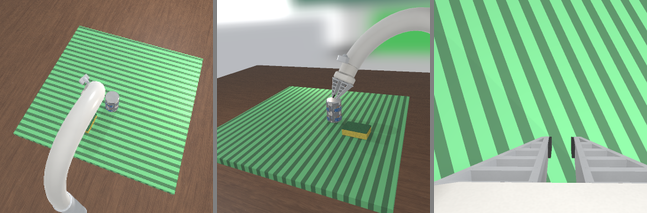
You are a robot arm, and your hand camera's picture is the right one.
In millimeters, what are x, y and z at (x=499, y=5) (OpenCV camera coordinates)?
(-68, -168, 389)

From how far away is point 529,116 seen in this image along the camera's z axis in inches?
12.85

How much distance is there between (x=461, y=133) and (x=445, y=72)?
0.311ft

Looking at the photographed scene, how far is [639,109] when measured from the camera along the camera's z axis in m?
0.341

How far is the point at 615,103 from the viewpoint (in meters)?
0.342

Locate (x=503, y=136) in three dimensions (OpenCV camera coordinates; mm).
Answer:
(-49, 41, 314)

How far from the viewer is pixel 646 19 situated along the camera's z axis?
402 mm

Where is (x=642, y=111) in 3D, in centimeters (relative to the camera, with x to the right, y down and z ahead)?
(15.6, 0.8, 34.0)

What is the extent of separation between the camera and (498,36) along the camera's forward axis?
0.368 m

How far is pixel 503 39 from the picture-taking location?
0.366m

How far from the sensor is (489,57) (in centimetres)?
35.5

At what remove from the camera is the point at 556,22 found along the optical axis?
15.16 inches

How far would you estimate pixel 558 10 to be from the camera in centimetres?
39.4
